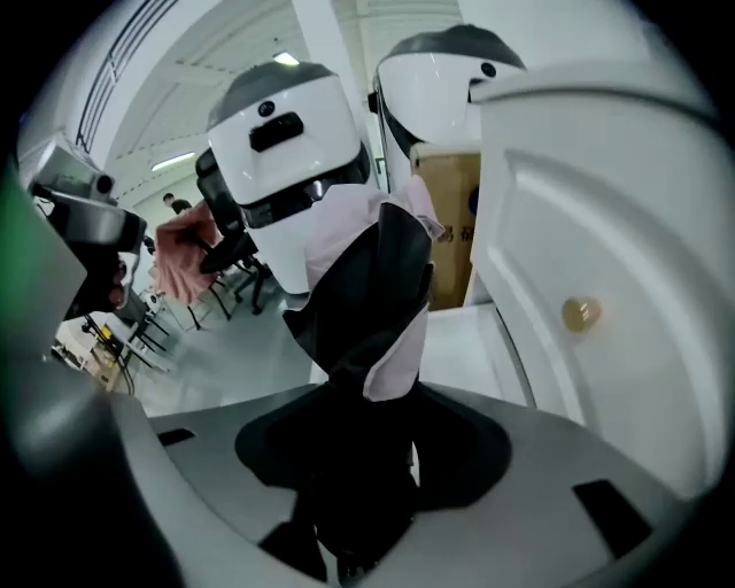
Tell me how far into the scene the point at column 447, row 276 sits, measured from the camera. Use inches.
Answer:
The depth is 18.7 in.
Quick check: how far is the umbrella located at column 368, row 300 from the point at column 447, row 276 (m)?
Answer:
Around 0.453 m.
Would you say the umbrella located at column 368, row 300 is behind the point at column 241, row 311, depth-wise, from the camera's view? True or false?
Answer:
False
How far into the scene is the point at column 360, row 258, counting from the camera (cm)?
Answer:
Maybe 8.6 cm.
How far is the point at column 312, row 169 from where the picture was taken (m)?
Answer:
0.492 m, roughly.
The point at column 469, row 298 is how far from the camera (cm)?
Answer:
It's 35.8 cm away.
